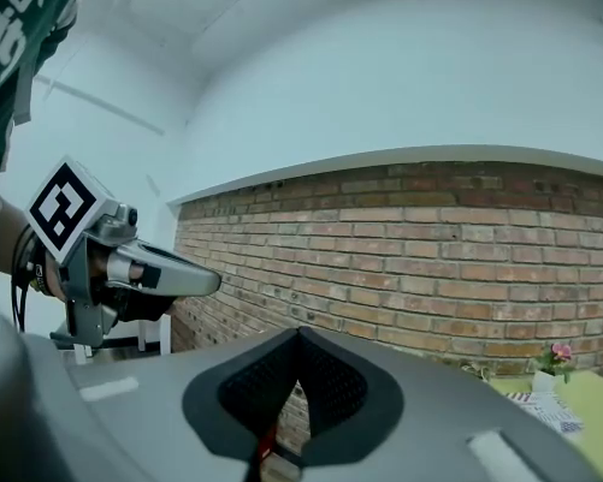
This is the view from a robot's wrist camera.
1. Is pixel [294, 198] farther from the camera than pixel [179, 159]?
no
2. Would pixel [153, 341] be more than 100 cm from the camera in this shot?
yes
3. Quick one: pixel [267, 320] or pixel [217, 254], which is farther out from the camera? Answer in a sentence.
Depth comparison of pixel [217, 254] and pixel [267, 320]: the farther is pixel [217, 254].
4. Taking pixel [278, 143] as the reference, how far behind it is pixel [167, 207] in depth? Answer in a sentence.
Pixel [167, 207] sits deeper in the scene than pixel [278, 143], by 73.8 cm.
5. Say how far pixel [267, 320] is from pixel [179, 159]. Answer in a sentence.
The real-world distance between pixel [267, 320] and pixel [179, 159] is approximately 165.4 cm.
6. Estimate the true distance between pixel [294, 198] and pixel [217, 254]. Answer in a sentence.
The distance of pixel [294, 198] from pixel [217, 254] is about 61.9 cm.
